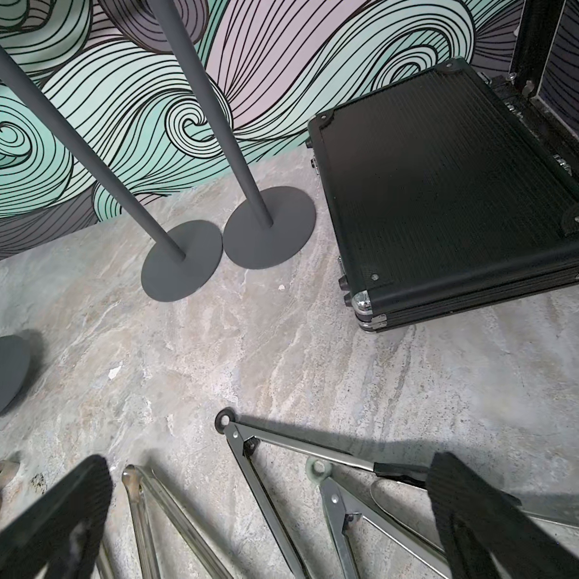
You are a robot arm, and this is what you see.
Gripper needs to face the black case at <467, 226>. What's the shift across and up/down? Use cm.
right 18.7 cm, up 0.0 cm
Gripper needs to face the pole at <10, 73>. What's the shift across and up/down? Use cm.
left 21.9 cm, up 11.6 cm
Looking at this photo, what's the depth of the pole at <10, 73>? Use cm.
approximately 27.8 cm
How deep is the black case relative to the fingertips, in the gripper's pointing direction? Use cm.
approximately 23.1 cm
